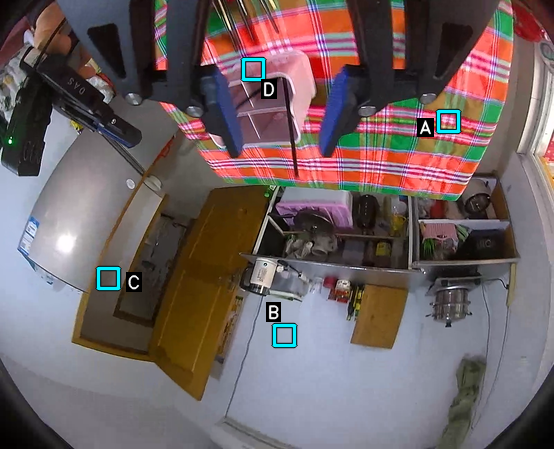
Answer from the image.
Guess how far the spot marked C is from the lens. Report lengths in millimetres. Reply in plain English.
The distance between the lens and the spot marked C is 2018 mm.
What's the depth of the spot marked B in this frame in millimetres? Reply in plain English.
The spot marked B is at a depth of 1455 mm.
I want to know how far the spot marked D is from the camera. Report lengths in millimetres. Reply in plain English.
The distance from the camera to the spot marked D comes out to 280 mm.
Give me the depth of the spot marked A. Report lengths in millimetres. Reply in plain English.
Seen from the camera, the spot marked A lies at a depth of 279 mm.
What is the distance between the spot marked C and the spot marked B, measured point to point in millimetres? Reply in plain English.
Measured point to point, the spot marked C and the spot marked B are 2358 mm apart.
